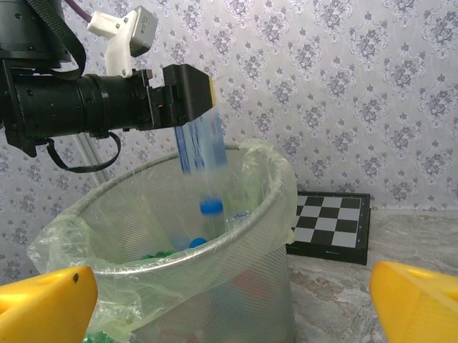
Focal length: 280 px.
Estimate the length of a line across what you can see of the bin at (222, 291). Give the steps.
True span ≈ 28.8 cm
Edge pixels: (33, 241), (291, 241)
Apparent span = 291 - 33 = 258 px
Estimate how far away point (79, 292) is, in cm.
8.5
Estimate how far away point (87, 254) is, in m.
0.278
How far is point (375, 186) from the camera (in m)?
0.644
